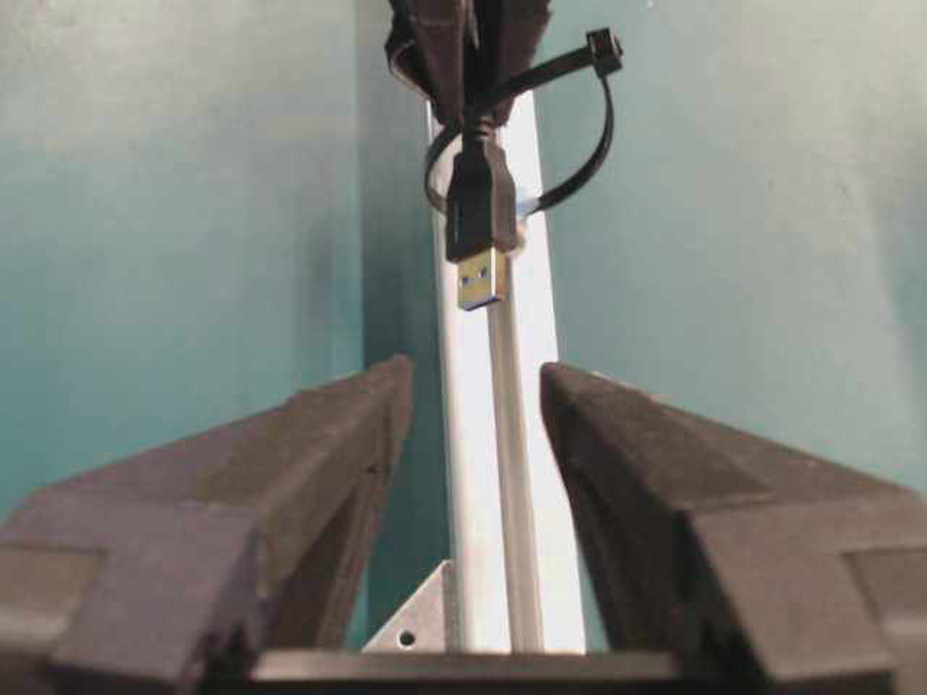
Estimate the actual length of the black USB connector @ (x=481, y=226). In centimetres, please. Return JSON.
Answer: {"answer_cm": 4.2}
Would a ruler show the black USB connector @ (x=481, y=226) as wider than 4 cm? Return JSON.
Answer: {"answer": false}
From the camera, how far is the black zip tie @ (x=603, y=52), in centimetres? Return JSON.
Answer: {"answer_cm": 18.5}
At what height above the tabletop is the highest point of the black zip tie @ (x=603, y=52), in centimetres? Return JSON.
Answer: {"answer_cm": 10.1}
